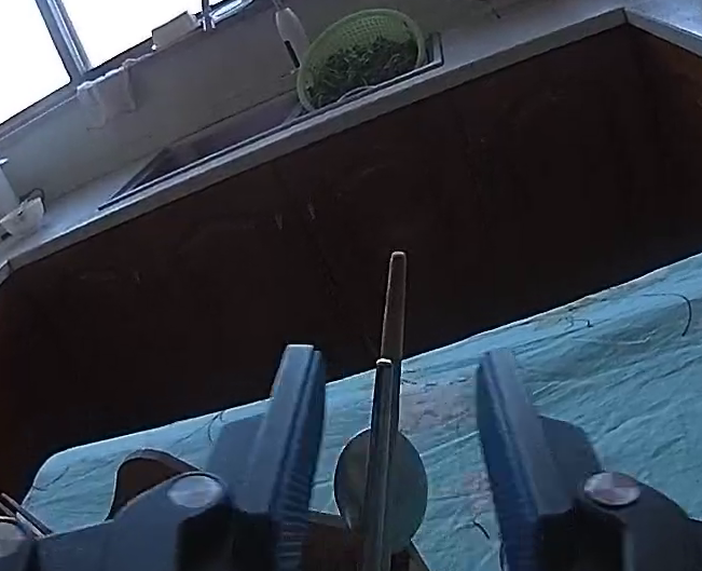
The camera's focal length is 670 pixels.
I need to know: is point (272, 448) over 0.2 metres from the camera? No
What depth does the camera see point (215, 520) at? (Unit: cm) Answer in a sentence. Measured from the camera, point (215, 520) is 7.8 centimetres away.
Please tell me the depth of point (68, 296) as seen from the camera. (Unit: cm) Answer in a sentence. Along the camera's viewing axis, point (68, 296) is 144.7 centimetres out.
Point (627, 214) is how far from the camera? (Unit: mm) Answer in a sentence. From the lens, point (627, 214) is about 1225 millimetres away.
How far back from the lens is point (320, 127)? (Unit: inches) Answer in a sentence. Seen from the camera, point (320, 127) lies at a depth of 47.3 inches.
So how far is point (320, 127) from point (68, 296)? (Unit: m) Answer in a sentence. The distance from point (320, 127) to point (68, 296) is 0.725 metres.
